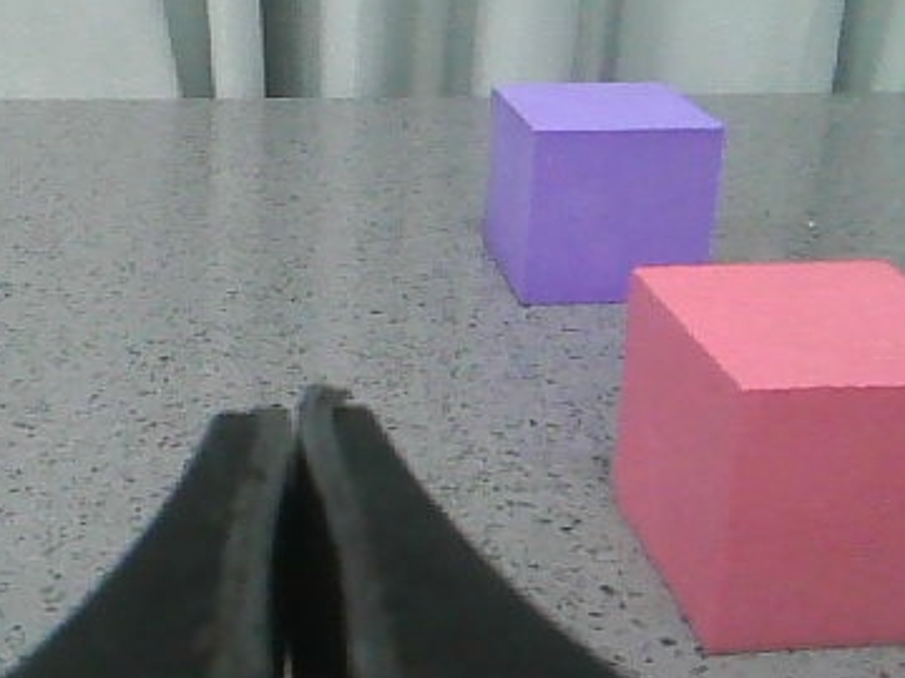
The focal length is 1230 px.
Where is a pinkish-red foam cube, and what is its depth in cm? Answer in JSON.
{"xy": [830, 440], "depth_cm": 23.1}
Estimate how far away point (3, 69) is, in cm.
65.0
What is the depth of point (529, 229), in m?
0.40
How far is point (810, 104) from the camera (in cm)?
64.7
